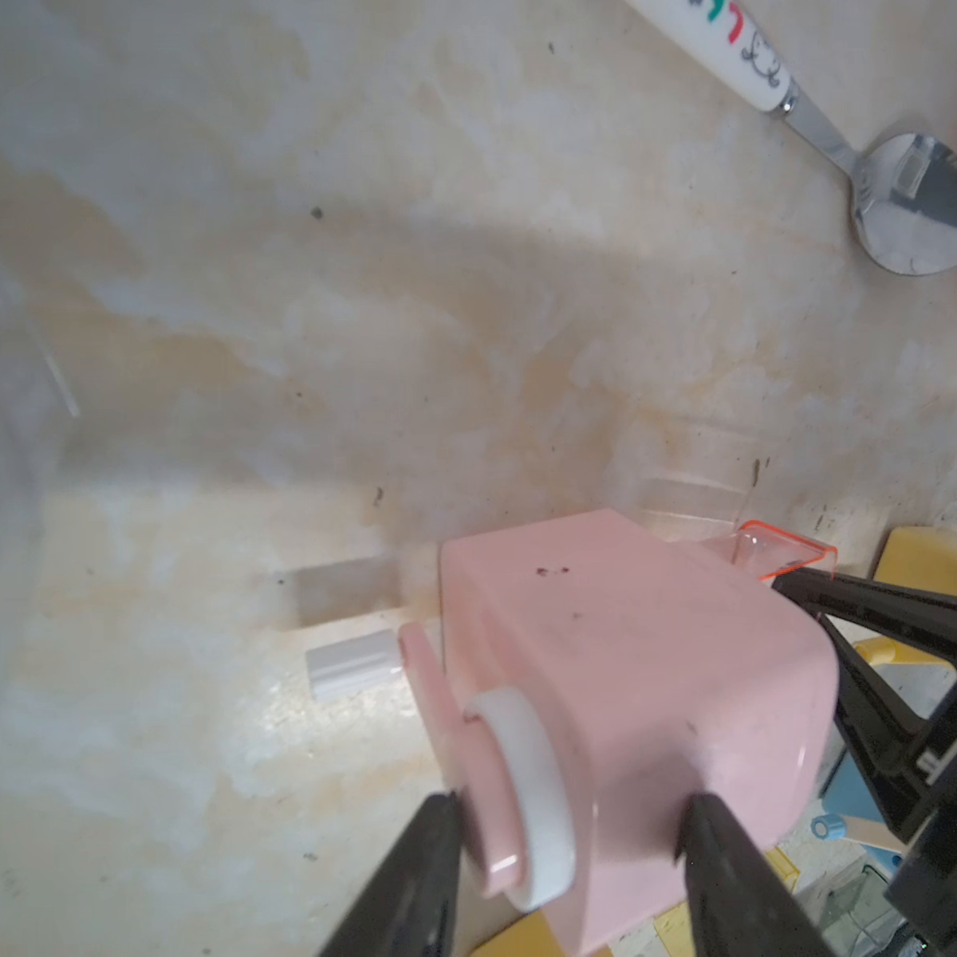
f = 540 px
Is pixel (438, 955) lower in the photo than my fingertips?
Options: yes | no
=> yes
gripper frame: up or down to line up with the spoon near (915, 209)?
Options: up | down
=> up
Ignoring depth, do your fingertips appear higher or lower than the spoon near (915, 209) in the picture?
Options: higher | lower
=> lower
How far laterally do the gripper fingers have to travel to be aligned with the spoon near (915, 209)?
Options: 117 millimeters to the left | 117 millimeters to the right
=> 117 millimeters to the right
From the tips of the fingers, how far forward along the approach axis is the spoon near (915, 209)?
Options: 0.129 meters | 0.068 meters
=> 0.129 meters
